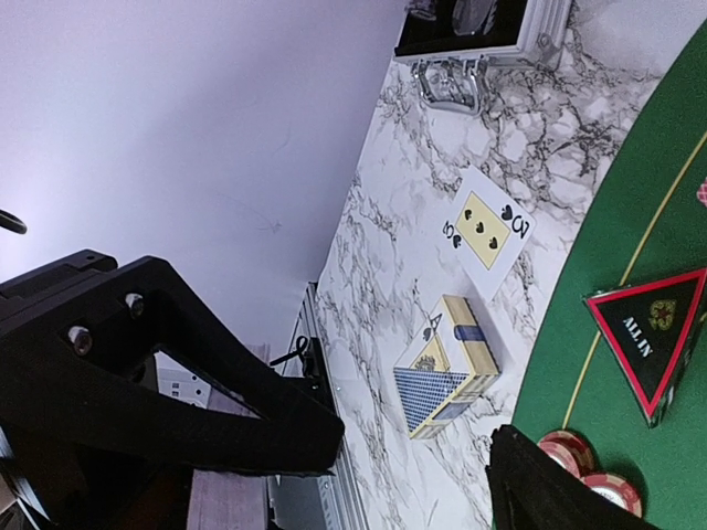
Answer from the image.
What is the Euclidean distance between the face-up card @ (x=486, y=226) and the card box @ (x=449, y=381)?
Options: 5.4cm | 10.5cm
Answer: 10.5cm
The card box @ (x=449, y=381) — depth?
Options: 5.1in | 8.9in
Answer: 8.9in
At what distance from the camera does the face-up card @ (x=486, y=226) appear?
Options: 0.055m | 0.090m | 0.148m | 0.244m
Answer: 0.244m
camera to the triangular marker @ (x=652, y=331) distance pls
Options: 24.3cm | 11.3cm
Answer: 11.3cm
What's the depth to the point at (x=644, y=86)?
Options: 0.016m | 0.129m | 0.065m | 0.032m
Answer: 0.129m
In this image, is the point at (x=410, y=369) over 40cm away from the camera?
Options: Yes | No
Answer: No
